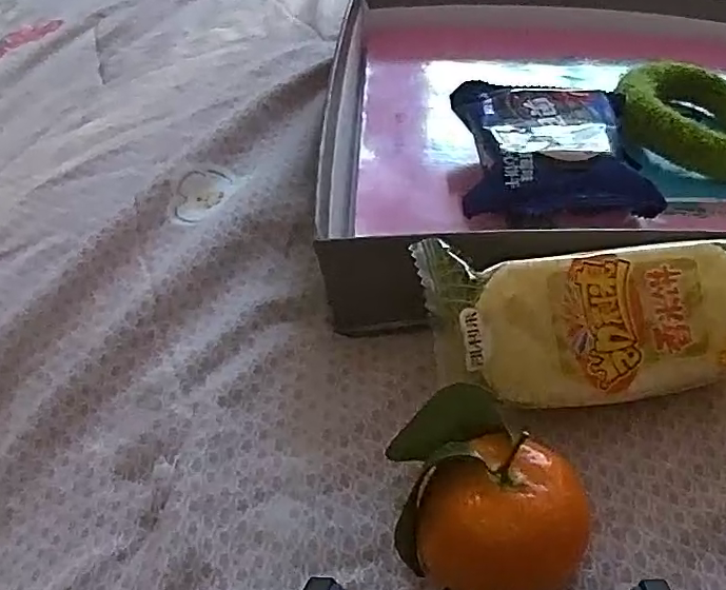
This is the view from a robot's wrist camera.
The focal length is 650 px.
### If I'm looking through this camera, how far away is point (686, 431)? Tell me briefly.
6.0 inches, roughly.

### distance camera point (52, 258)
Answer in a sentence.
It's roughly 9.0 inches from the lens.

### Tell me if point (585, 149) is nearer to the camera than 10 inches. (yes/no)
Yes.

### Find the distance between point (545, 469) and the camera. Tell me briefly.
Around 5.1 inches.

